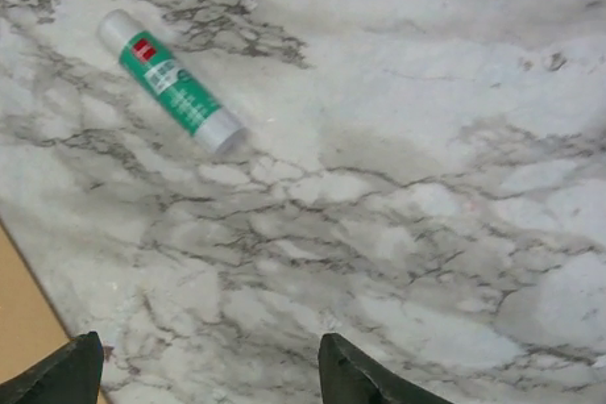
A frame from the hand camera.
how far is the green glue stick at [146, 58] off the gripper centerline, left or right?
2.9 cm left

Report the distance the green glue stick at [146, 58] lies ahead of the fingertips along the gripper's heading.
13.5 cm

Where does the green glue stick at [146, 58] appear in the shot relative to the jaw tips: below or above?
above

